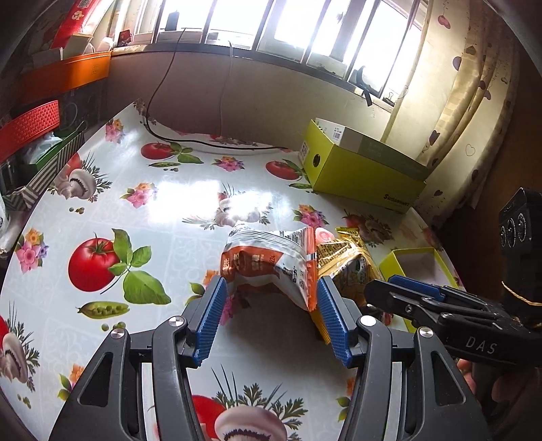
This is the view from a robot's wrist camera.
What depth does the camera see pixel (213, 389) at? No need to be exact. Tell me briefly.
Somewhere near 12 cm.
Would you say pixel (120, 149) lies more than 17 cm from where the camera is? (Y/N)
Y
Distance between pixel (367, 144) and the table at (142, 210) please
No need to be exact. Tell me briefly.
Around 36 cm, point to point.
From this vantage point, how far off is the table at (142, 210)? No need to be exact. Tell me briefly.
The depth is 23 cm.
